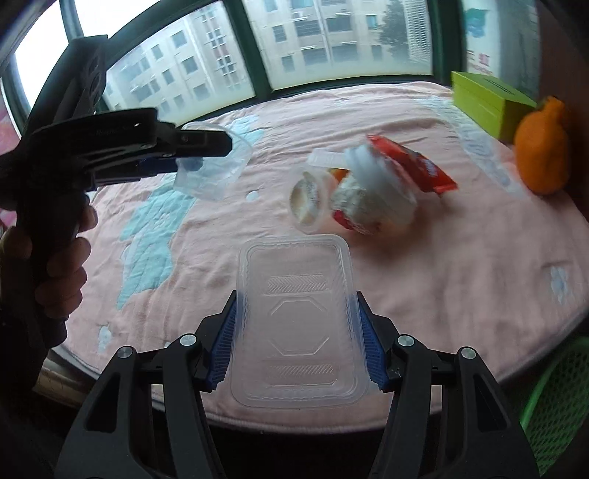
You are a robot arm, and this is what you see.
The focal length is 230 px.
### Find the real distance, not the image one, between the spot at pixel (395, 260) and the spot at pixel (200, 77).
76.6 cm.

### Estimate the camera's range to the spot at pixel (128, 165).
15.0 cm.

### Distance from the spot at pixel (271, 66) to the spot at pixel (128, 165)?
61.6 cm.

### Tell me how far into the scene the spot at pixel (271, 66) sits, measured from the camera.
54.9 cm.

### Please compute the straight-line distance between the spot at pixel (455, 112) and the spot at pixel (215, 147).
51.4 cm.

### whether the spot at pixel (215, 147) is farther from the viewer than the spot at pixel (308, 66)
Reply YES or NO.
NO.

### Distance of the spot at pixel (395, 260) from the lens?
18.9 cm.

